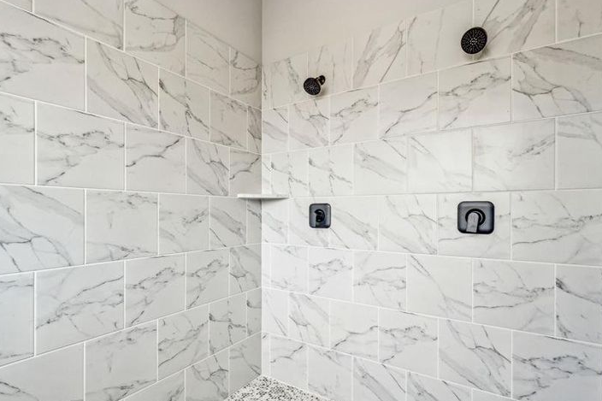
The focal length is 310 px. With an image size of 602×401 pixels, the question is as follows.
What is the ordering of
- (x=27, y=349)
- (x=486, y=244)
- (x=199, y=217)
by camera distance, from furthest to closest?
(x=199, y=217) → (x=486, y=244) → (x=27, y=349)

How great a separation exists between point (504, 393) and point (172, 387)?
1257 mm

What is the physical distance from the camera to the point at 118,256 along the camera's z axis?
1.08 meters

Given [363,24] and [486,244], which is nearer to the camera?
[486,244]

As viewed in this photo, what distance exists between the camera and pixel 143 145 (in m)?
1.17

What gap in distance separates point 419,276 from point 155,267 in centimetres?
104

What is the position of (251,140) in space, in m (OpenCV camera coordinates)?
(-0.26, -0.31, 1.66)

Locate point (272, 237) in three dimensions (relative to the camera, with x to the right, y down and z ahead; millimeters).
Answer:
(-152, 202, 1676)

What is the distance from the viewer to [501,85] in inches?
44.3

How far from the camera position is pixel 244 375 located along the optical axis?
1.56 meters

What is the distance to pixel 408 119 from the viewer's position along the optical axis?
1.30m

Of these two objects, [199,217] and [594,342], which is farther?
[199,217]

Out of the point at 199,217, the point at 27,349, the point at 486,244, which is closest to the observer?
the point at 27,349

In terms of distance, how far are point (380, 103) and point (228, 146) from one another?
73 centimetres

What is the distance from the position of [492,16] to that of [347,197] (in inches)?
34.3

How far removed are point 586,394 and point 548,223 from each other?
56 cm

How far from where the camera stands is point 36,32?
3.04 ft

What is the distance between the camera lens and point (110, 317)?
1.05 m

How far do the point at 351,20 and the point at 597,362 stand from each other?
1626 mm

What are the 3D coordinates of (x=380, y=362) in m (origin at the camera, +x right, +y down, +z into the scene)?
(0.35, 0.71, 1.32)

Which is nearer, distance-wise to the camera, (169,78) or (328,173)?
(169,78)

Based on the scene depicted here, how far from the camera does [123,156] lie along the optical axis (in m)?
1.11

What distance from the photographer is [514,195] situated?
42.8 inches
